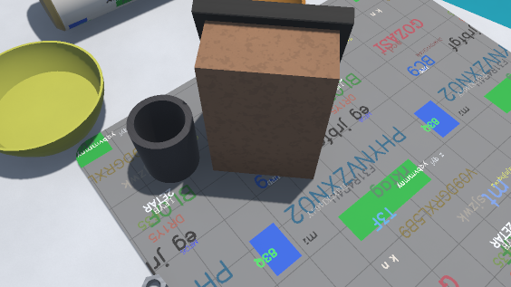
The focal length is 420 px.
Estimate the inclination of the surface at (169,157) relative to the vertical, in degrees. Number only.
1
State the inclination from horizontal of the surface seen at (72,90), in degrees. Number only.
0
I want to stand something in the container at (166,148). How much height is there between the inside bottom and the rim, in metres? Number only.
0.045
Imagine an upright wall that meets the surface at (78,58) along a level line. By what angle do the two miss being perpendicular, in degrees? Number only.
71
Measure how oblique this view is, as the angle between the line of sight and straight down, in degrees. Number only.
31
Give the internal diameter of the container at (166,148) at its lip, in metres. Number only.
0.031
